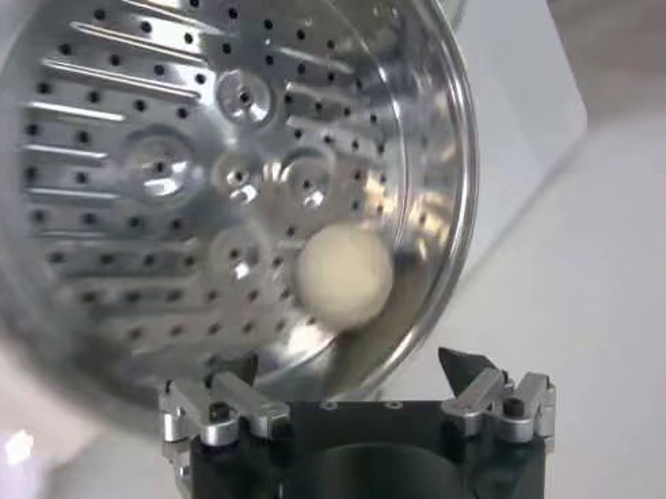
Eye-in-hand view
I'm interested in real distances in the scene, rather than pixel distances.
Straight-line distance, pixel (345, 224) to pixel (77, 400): 21.0 cm.
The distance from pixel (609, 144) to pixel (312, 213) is 59.1 cm.
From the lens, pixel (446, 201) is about 32.9 cm away.
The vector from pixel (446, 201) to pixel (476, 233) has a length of 31.4 cm.
